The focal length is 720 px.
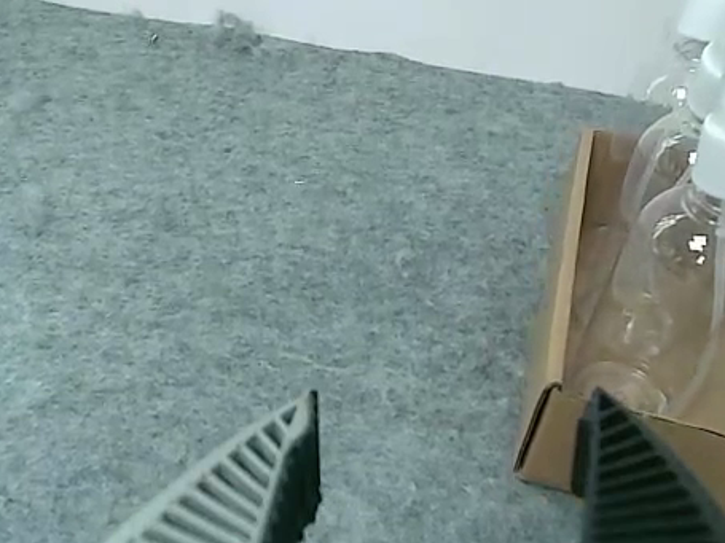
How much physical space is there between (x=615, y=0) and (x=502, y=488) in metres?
0.30

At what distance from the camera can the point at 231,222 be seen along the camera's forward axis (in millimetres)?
319

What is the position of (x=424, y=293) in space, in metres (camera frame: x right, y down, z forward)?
(0.025, 0.009, 0.290)

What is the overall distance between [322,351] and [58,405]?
9.2 cm

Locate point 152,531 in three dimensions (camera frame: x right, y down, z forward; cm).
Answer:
(-2.7, 3.3, 9.3)

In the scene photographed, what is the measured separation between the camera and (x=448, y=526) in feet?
0.73

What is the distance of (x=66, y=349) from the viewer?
267 millimetres

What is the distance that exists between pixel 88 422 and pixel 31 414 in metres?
0.02

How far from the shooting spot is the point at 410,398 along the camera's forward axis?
10.04 inches

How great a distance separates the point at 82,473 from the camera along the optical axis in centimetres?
23.2

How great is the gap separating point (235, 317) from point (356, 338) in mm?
48

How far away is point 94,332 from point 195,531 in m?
0.20

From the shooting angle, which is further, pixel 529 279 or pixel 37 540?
pixel 529 279

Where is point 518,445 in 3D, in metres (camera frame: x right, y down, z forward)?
(0.053, 0.059, 0.241)

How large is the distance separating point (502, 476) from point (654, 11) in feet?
0.99

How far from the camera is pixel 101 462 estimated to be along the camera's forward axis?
9.24 inches

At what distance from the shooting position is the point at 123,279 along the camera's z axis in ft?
0.96

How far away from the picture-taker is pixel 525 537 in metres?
0.22

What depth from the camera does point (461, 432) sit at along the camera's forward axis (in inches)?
9.70
